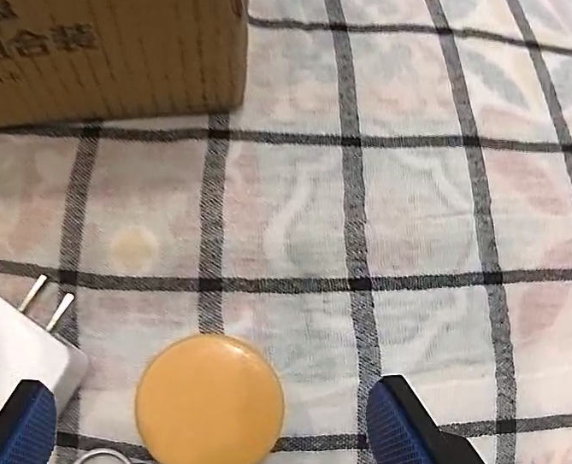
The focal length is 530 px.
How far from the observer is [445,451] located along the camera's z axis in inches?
3.15

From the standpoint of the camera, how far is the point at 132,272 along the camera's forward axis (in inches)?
7.08

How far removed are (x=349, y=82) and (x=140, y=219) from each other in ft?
0.336

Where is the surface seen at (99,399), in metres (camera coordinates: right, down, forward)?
(-0.062, 0.057, 0.164)

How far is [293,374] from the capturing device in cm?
17.3

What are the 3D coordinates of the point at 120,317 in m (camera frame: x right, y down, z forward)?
(-0.057, 0.030, 0.174)

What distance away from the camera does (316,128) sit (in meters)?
0.205

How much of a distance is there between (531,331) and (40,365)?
175 mm

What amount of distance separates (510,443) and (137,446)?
0.134 metres

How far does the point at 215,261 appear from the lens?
0.184 m

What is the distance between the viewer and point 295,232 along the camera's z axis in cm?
19.0

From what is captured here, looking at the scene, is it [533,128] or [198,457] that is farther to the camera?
[533,128]

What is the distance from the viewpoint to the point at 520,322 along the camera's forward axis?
0.186m

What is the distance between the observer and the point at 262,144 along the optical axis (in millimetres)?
201

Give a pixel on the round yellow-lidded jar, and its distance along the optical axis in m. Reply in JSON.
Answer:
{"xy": [209, 408], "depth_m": 0.131}

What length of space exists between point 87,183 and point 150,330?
0.062m

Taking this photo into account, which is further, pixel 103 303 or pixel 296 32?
pixel 296 32

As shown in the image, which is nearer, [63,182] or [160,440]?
[160,440]
